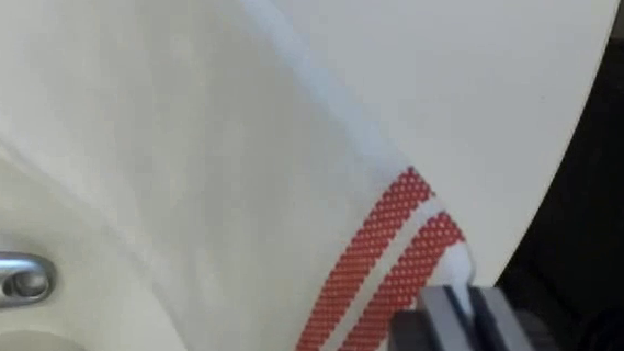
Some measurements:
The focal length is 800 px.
The spot at [332, 305] closer than 5.3in to the lens? (Y/N) -> N
How long would a straight line from the spot at [90, 227] to the spot at [86, 327] be? In inches, please. Tell me briefly. -> Straight line: 2.1in.
Distance from camera: which is greater, the spot at [589, 251] or the spot at [90, 227]? Answer in a sentence. -> The spot at [589, 251] is deeper.
Which one is farther, camera-wise: the spot at [434, 263] or the spot at [44, 327]? Answer in a sentence. -> That's the spot at [44, 327].
What is the depth value of the spot at [86, 327]? In inches, please. Answer in a sentence. -> The depth is 15.6in.
Tell me the distance from the viewpoint to the spot at [348, 269]. In inches, please. Tell me briefly. -> Estimated at 7.6in.
